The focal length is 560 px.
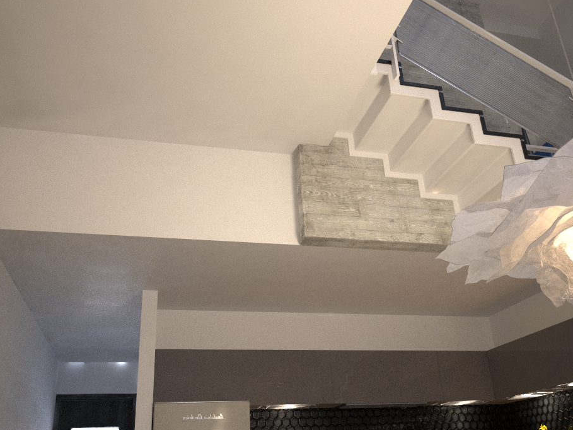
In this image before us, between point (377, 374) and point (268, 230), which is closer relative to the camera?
point (268, 230)

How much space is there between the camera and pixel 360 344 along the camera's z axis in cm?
613

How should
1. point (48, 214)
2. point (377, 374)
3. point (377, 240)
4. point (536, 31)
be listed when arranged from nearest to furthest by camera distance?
point (48, 214) < point (377, 240) < point (377, 374) < point (536, 31)

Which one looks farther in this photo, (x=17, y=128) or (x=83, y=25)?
(x=17, y=128)

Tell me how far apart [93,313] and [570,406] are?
15.8 ft

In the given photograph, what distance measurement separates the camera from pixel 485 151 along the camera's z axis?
4.08 metres

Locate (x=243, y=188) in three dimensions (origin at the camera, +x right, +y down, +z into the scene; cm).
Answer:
(-34, -21, 445)

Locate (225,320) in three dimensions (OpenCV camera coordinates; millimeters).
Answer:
(-647, 1118, 5871)

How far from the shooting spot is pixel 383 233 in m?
4.37

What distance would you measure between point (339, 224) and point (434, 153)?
0.94 m

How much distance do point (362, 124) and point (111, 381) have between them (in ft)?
18.2

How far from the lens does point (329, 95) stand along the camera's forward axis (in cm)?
401

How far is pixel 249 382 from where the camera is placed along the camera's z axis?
5.31 m

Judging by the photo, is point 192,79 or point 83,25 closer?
point 83,25

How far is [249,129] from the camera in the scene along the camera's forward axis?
14.2 ft

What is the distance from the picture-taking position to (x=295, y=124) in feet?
14.2

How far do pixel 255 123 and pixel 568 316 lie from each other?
363 centimetres

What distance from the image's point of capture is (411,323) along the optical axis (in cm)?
639

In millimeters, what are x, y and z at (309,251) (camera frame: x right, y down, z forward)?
(188, 293, 4483)

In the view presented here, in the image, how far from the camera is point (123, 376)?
26.1ft

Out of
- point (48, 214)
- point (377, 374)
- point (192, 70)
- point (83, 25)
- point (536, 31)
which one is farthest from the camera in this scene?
point (536, 31)

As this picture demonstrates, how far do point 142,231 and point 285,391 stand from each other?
7.52ft

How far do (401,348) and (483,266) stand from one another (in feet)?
14.2
